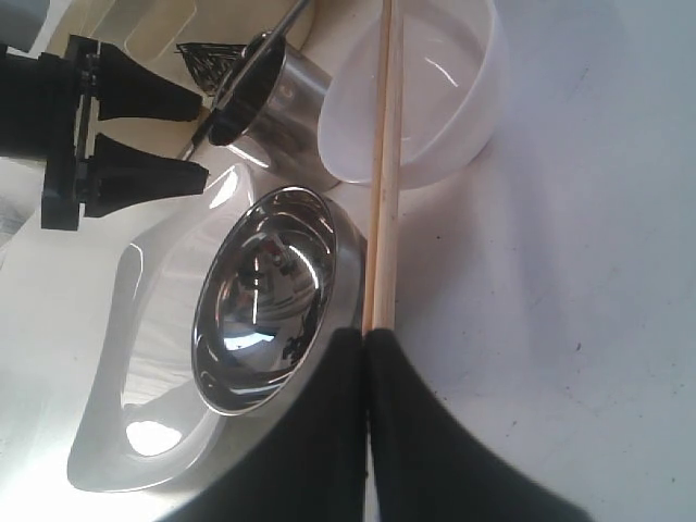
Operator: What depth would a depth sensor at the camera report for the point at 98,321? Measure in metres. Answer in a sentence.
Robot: The point at 98,321 appears at a camera distance of 0.626 meters.
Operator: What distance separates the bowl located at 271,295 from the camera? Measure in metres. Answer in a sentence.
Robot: The camera depth at the bowl located at 271,295 is 0.352 meters.
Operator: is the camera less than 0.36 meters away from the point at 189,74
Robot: No.
